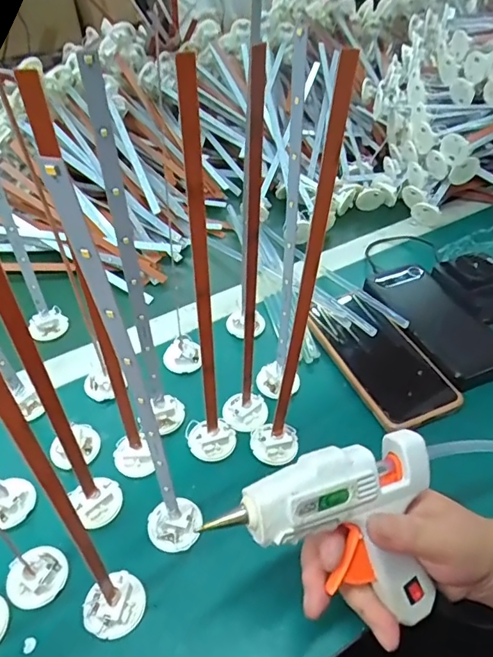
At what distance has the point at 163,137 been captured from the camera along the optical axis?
2.280 ft

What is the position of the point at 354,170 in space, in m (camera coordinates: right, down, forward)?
(0.149, -0.218, 0.680)

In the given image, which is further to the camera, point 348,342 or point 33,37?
point 33,37

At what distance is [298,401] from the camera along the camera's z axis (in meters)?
0.445

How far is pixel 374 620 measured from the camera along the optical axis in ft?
0.932

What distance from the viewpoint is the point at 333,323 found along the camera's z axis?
19.26 inches

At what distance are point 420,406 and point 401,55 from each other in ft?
1.864

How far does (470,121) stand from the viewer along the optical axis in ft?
2.075

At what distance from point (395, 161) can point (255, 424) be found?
43.4cm

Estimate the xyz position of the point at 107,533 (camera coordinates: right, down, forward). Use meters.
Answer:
(-0.102, 0.151, 0.361)

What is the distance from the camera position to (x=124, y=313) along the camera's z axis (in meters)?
0.547

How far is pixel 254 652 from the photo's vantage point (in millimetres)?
307

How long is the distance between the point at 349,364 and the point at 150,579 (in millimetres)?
251

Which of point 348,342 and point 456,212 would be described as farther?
point 456,212

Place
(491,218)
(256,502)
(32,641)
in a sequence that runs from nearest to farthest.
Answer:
(256,502), (32,641), (491,218)

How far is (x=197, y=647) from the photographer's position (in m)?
0.310

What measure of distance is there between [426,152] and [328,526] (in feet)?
1.726

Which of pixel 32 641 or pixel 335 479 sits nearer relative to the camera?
pixel 335 479

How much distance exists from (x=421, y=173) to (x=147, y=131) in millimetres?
378

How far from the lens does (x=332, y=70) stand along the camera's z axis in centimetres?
69.5

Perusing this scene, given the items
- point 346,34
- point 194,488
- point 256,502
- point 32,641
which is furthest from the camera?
point 346,34

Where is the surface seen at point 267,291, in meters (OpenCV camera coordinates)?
(0.023, -0.041, 0.535)
